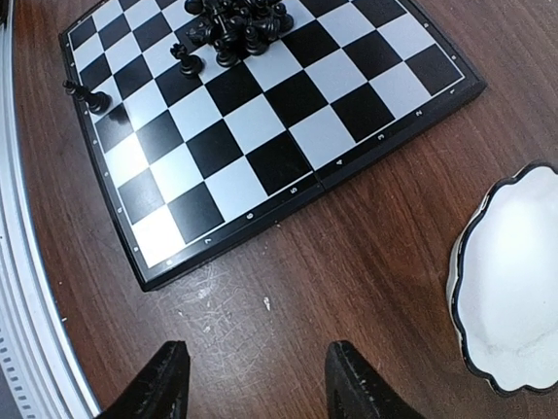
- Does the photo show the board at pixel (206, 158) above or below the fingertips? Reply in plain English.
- In the photo, the board at pixel (206, 158) is above the fingertips.
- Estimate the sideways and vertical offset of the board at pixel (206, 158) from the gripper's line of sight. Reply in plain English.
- Shift it 1.3 inches to the left and 0.5 inches up.
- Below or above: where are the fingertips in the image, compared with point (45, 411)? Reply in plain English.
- The fingertips appear above point (45, 411) in the image.
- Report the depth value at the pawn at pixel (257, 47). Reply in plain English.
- 8.6 inches from the camera.
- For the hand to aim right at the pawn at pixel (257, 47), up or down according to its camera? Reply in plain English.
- Looks like up.
